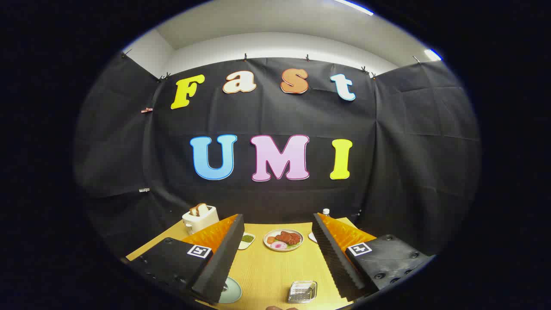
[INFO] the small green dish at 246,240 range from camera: 626 mm
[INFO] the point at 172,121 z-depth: 816 mm
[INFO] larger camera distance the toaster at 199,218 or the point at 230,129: The point at 230,129
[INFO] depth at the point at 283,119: 868 mm
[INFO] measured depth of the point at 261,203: 904 mm
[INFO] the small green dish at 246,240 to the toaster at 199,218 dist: 280 mm
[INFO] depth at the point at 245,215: 904 mm
